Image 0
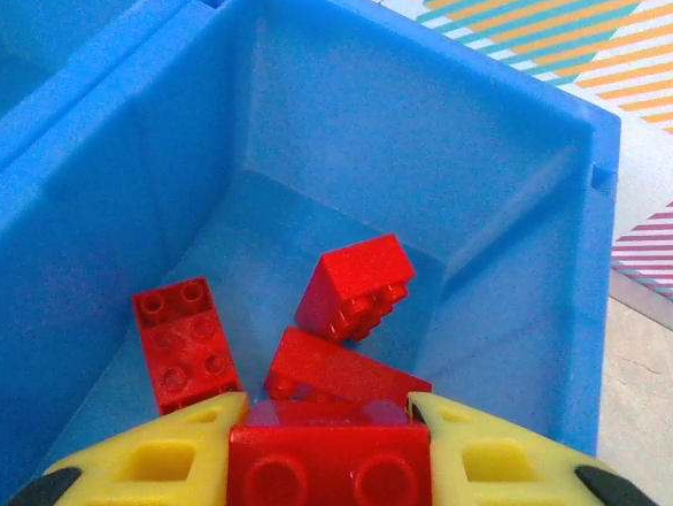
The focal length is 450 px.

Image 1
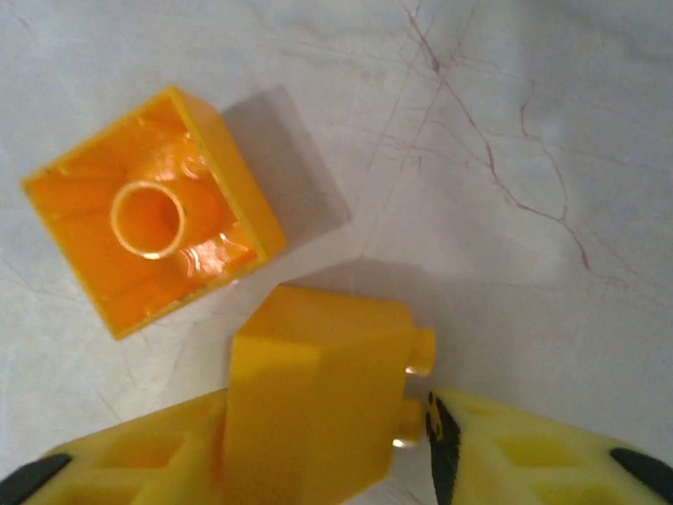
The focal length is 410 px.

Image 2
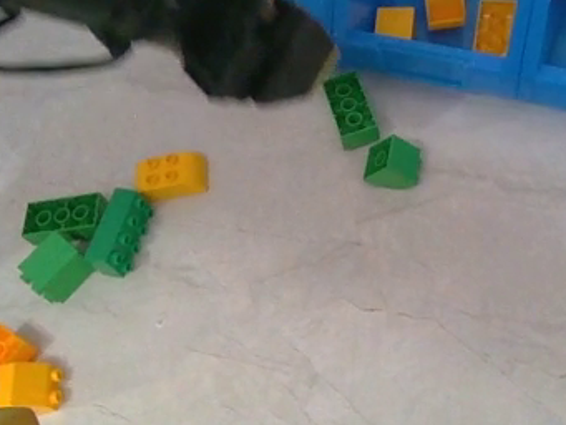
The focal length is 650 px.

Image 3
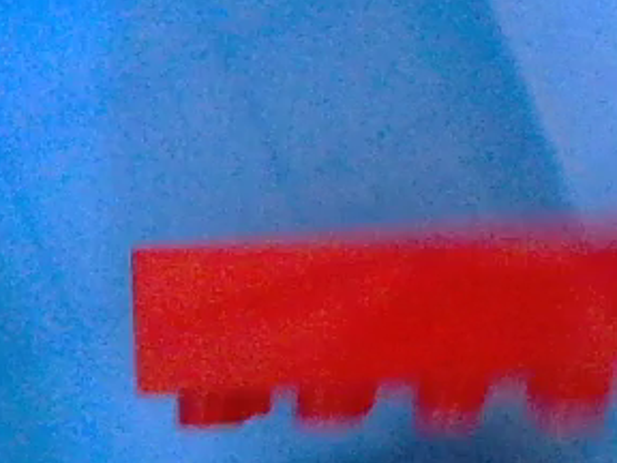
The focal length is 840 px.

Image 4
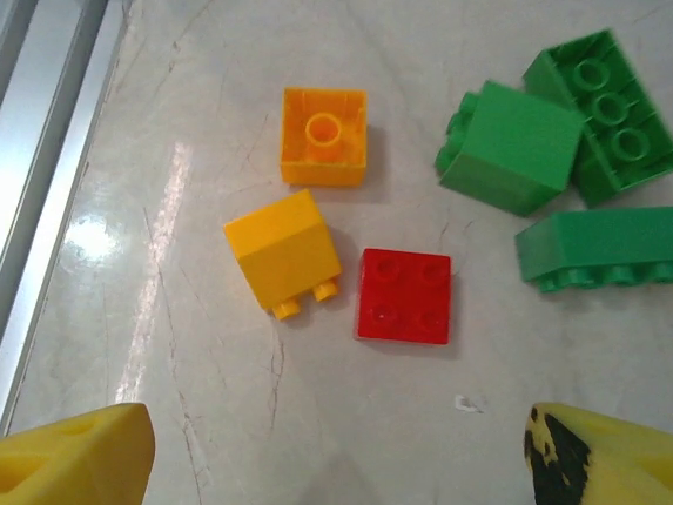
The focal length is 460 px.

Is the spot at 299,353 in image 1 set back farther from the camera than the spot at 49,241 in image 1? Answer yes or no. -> no
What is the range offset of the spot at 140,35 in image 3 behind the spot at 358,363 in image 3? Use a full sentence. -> Measured from the camera, the spot at 140,35 in image 3 sits behind the spot at 358,363 in image 3 by 0.040 meters.
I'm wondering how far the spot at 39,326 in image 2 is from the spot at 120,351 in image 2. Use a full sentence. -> The vector from the spot at 120,351 in image 2 to the spot at 39,326 in image 2 has a length of 0.075 meters.
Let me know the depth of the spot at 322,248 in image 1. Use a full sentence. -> Relative to the camera, the spot at 322,248 in image 1 sits at a depth of 0.088 meters.
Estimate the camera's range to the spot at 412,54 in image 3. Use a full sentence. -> The estimated depth of the spot at 412,54 in image 3 from the camera is 0.137 meters.
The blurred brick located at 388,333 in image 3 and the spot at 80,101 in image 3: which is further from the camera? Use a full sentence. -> Between the blurred brick located at 388,333 in image 3 and the spot at 80,101 in image 3, the more distant from the lens is the spot at 80,101 in image 3.
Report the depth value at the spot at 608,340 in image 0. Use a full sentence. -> The depth of the spot at 608,340 in image 0 is 0.259 meters.
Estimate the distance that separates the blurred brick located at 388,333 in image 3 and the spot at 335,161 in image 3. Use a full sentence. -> Taking depth into account, the blurred brick located at 388,333 in image 3 and the spot at 335,161 in image 3 are 0.043 meters apart.
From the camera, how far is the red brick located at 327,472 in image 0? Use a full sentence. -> In camera coordinates, the red brick located at 327,472 in image 0 has a depth of 0.069 meters.
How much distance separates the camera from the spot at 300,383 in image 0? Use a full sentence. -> Measured from the camera, the spot at 300,383 in image 0 is 0.176 meters away.
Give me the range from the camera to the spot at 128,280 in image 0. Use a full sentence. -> The camera depth at the spot at 128,280 in image 0 is 0.172 meters.
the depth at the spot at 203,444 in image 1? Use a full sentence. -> The range from the camera to the spot at 203,444 in image 1 is 0.067 meters.
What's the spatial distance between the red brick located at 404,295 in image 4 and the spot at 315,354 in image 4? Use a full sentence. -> The distance separating the red brick located at 404,295 in image 4 and the spot at 315,354 in image 4 is roughly 0.042 meters.
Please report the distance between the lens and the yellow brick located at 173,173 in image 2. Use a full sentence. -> Along the camera's viewing axis, the yellow brick located at 173,173 in image 2 is 0.545 meters out.
